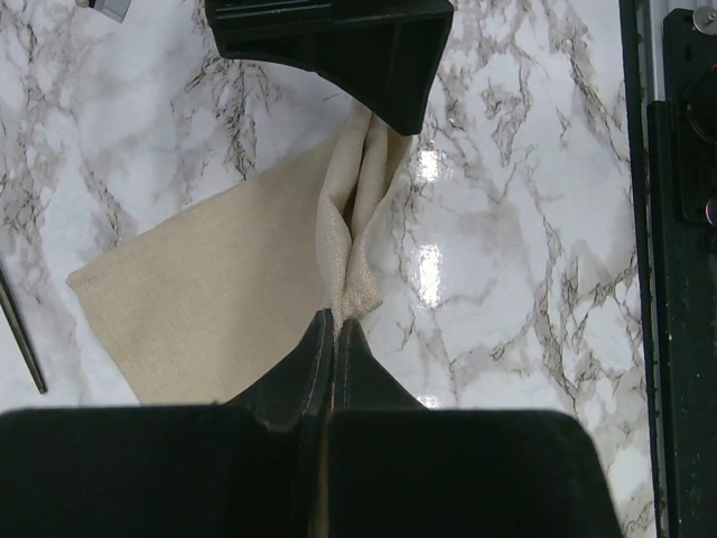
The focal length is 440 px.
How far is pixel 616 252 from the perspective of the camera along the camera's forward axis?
354mm

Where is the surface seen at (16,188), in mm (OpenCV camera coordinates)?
(-233, -58, 293)

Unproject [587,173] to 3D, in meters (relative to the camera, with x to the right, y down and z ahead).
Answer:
(0.187, -0.084, 0.361)

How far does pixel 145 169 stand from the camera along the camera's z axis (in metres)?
0.308

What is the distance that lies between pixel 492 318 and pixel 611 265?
0.113m

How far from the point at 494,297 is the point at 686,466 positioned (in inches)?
7.86

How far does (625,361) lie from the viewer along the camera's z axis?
1.118 feet

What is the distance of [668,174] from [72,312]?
0.475 m

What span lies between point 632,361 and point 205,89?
38.8 centimetres

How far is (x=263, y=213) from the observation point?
31.6cm

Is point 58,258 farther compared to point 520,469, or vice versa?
point 58,258

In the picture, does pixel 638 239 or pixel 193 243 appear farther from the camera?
pixel 638 239

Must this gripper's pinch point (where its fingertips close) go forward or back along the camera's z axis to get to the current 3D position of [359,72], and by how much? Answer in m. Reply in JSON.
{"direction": "forward", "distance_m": 0.062}

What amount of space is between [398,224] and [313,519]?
0.897 feet

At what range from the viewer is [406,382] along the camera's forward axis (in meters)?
0.313

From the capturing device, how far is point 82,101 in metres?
0.309

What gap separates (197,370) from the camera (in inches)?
11.54

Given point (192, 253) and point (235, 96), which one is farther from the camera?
point (235, 96)

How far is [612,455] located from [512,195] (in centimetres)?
21.2

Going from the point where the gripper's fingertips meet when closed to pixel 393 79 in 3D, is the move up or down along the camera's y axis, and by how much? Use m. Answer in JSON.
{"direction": "up", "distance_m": 0.116}

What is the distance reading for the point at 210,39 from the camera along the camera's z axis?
0.330 meters

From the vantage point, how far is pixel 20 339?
277 millimetres

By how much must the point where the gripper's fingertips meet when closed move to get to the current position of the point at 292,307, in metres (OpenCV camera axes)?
(-0.042, 0.005, 0.159)

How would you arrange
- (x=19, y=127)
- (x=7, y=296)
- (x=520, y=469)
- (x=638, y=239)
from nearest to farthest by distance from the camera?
(x=520, y=469) < (x=7, y=296) < (x=19, y=127) < (x=638, y=239)

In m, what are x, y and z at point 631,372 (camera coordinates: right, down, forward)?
(0.211, 0.077, 0.340)

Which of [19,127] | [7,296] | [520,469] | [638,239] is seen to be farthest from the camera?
[638,239]

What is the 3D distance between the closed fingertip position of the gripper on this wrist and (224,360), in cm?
17.5
